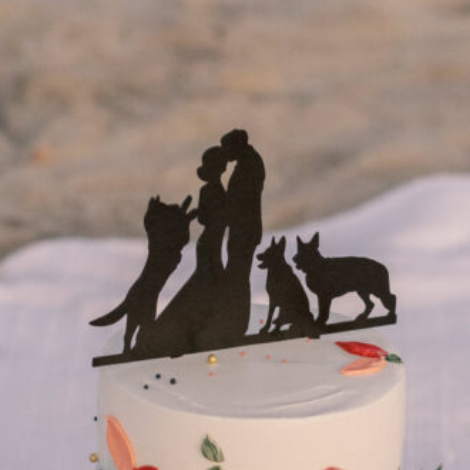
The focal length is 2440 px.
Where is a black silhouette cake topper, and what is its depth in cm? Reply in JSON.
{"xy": [231, 271], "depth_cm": 117.1}
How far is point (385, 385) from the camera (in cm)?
115.2
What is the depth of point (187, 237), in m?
1.174
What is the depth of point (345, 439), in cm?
112.6
